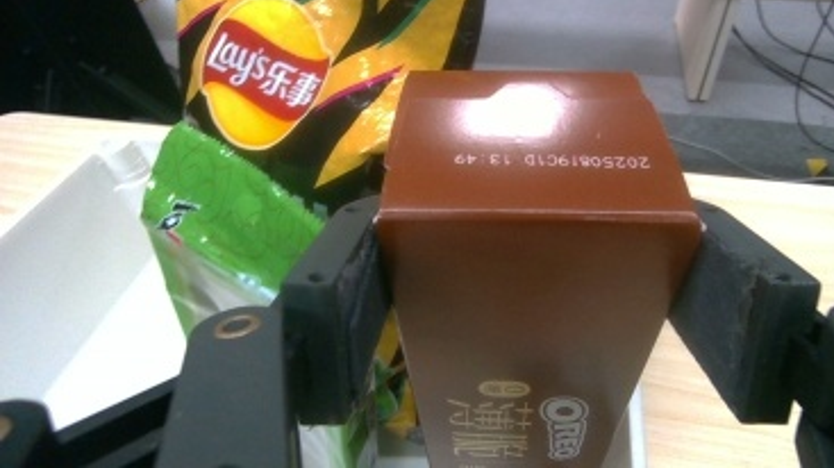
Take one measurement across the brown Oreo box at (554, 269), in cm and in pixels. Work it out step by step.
Real span ≈ 4.5 cm
Opposite edges: (387, 269), (687, 269)
Span in pixels = 687 - 387 = 300 px
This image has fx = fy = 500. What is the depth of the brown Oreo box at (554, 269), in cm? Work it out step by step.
Depth = focal length * real span / span in pixels = 500 * 4.5 / 300 = 7.5 cm
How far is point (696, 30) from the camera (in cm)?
153.9
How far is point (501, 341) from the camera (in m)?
0.086
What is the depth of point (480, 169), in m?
0.073
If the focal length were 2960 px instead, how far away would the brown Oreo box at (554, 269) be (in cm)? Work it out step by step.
Depth = focal length * real span / span in pixels = 2960 * 4.5 / 300 = 44.4 cm
